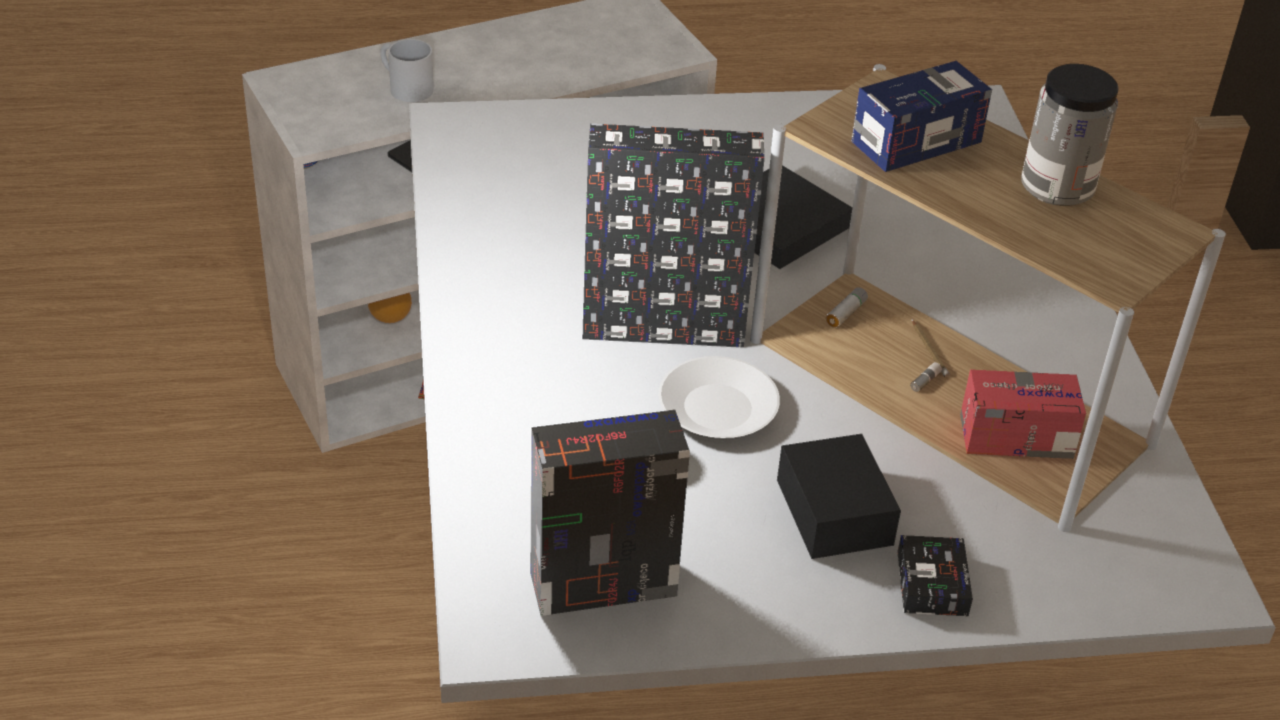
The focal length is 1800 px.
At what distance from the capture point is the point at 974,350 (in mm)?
2274

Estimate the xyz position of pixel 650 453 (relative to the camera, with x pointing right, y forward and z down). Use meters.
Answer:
(0.010, 1.799, 0.093)

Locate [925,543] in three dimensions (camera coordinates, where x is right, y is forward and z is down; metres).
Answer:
(0.315, 1.986, 0.202)

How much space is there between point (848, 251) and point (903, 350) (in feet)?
0.55

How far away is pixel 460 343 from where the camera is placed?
2249mm

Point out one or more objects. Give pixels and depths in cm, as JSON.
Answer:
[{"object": "battery", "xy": [846, 307], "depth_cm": 229.6}, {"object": "pencil", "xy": [930, 348], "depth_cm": 226.1}]

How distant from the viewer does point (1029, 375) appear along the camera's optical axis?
83.78 inches

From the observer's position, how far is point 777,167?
2097mm

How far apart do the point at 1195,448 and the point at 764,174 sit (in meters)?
1.47

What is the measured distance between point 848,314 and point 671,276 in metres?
0.25

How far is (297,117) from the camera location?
3078 millimetres

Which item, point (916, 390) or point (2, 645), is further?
point (2, 645)

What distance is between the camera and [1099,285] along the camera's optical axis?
1.88 m

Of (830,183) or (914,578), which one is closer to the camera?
(914,578)

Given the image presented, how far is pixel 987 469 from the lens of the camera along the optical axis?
6.928ft

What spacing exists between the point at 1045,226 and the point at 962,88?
0.621ft

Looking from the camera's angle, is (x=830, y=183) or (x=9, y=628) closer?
(x=830, y=183)

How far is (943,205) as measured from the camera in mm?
1970
